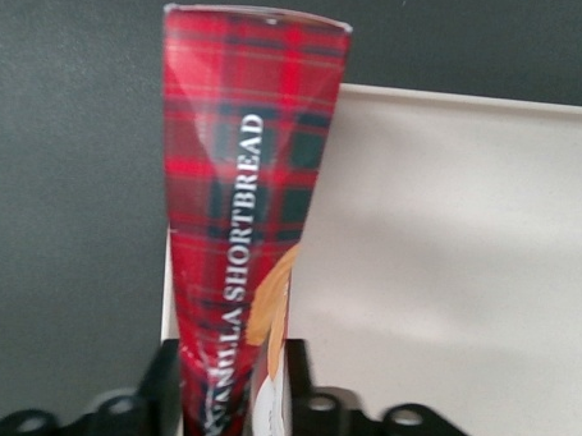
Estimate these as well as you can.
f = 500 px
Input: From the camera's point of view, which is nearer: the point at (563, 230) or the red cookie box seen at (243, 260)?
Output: The red cookie box seen at (243, 260)
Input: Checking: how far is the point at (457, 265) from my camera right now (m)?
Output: 0.236 m
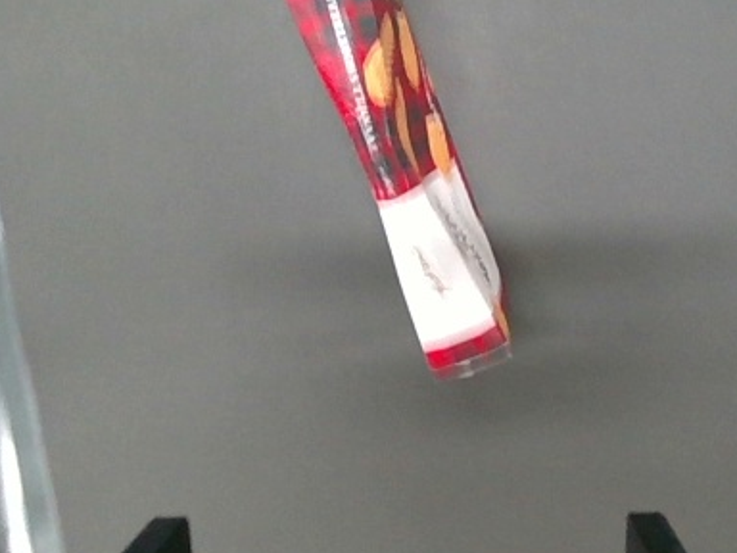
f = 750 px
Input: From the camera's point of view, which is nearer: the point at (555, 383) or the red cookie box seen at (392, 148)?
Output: The red cookie box seen at (392, 148)
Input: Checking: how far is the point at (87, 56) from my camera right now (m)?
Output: 0.459 m
